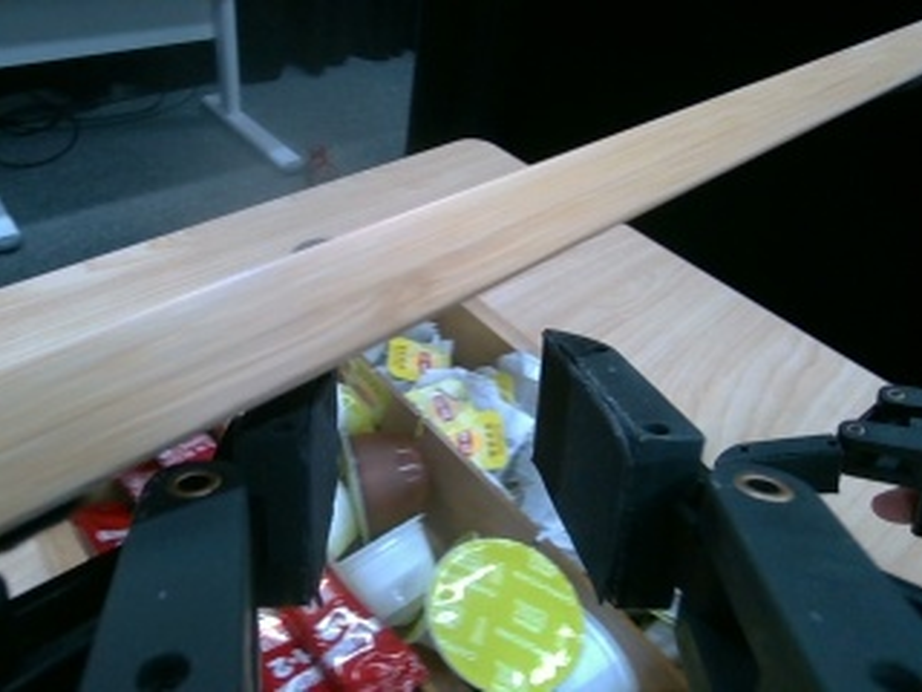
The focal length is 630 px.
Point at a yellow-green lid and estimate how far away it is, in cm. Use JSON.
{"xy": [505, 618], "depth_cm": 20.4}
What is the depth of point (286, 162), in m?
1.80
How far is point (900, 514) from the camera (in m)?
0.23
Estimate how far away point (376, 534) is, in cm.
25.7
